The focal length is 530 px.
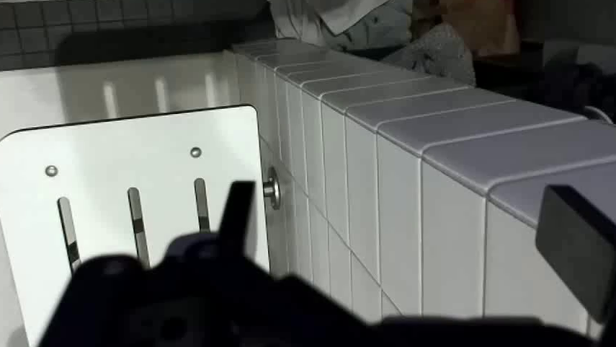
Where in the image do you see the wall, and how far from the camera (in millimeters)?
(398, 219), 409 millimeters

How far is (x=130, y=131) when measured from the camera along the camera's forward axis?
688 millimetres

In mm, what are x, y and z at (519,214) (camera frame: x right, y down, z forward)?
(105, 20, 266)

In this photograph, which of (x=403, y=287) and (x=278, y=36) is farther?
(x=278, y=36)

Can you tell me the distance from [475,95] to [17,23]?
92.5 cm

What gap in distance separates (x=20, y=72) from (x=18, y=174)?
0.483 m

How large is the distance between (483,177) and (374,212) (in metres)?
0.159

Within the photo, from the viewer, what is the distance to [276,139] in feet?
2.659

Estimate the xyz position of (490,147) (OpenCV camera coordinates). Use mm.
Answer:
(118, -17, 343)

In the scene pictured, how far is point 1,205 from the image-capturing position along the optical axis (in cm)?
66.9

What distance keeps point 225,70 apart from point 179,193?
1.651 ft

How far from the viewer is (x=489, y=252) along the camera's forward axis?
0.971 ft

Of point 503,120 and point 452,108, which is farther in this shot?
point 452,108

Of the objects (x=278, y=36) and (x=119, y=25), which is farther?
(x=278, y=36)

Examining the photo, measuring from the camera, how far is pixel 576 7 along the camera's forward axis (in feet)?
3.036

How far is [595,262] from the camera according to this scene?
0.134m

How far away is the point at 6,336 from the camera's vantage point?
3.963 ft

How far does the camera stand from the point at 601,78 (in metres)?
0.614
